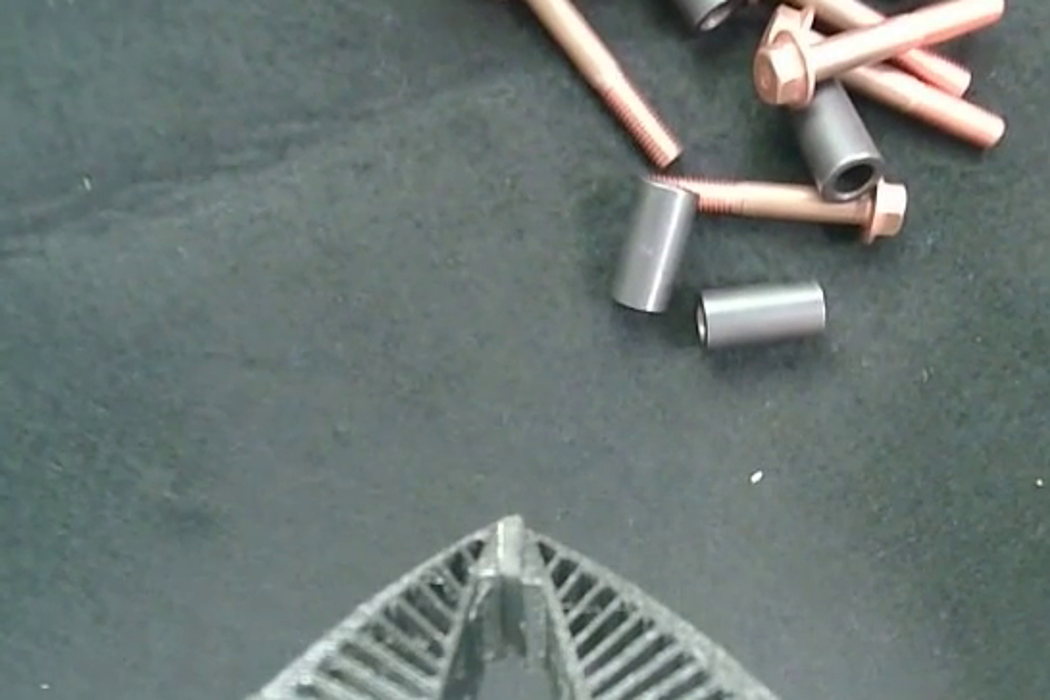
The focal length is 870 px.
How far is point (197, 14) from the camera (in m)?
0.241
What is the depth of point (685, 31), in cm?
24.6
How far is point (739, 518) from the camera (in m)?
0.249
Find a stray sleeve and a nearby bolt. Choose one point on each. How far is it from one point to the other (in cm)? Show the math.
Stray sleeve: pixel (758, 316), depth ≈ 24.3 cm
Nearby bolt: pixel (770, 199), depth ≈ 24.4 cm
Gap in the image plane ≈ 3.3 cm
Depth gap = 24.4 - 24.3 = 0.1 cm
Distance = √(gap in the image plane² + depth gap²) = √(3.3² + 0.1²) = 3.3 cm
